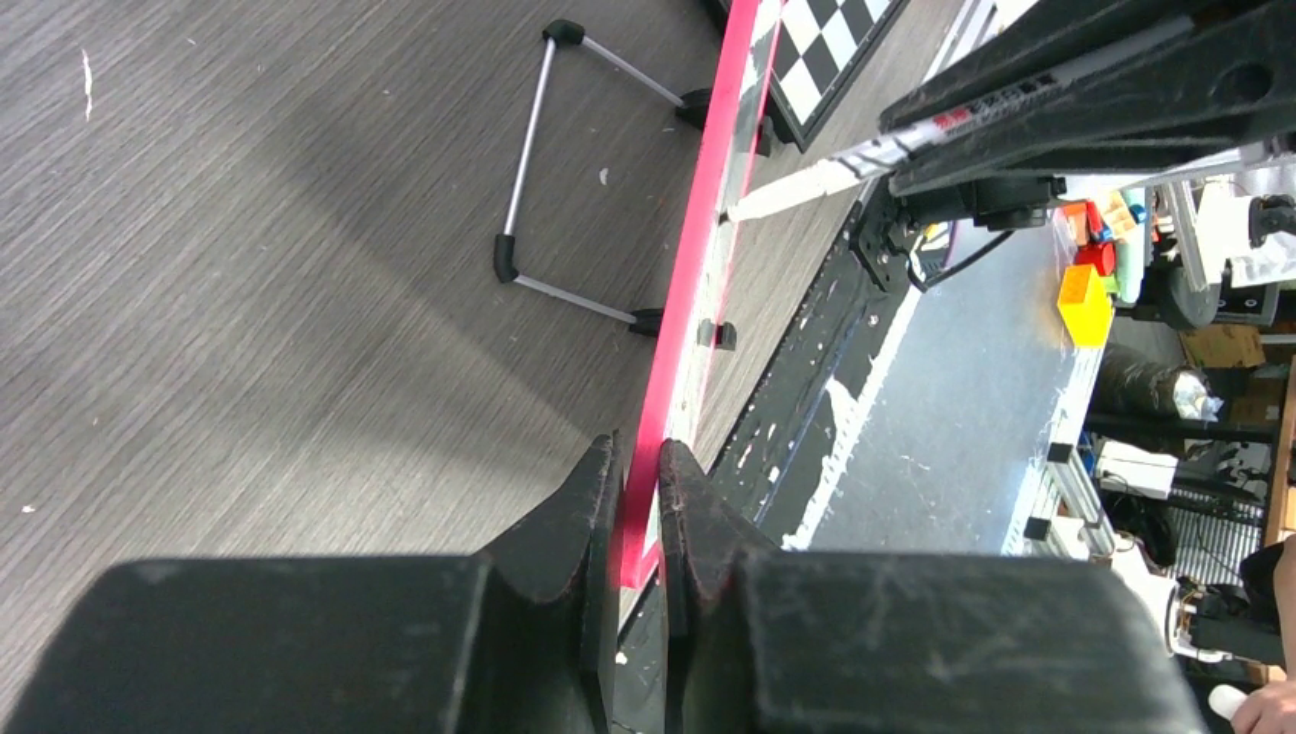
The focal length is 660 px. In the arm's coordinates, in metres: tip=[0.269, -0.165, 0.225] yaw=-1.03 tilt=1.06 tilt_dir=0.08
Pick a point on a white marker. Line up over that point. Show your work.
White marker: pixel (874, 156)
Going straight down, the gripper lands at: (636, 450)
Error right in the image: about 0.070 m
Error up in the image: about 0.078 m
Image right, in the arm's axes = (cos(yaw), sin(yaw)) = (cos(-1.03), sin(-1.03)) = (0.515, -0.857)
Image up, in the arm's axes = (-sin(yaw), cos(yaw)) = (0.857, 0.515)
Move = error right * image right + error up * image up = 0.070 * (0.515, -0.857) + 0.078 * (0.857, 0.515) = (0.103, -0.020) m
New position = tip + move = (0.269, -0.165) + (0.103, -0.020) = (0.372, -0.185) m
Length of the move = sqrt(0.103^2 + (-0.020)^2) = 0.105 m
Lined up before the move (within 0.02 m)? 0.105 >= 0.02, so no
